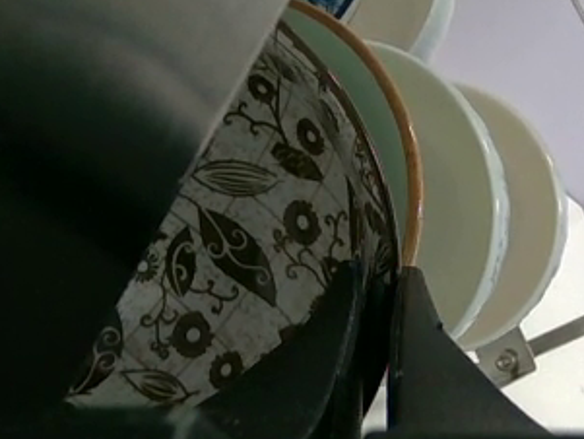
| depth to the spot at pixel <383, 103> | 18.4 centimetres |
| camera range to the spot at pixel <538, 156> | 30.3 centimetres |
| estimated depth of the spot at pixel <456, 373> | 9.1 centimetres |
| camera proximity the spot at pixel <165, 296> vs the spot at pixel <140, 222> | the spot at pixel <140, 222> |
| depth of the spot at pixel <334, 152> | 17.4 centimetres |
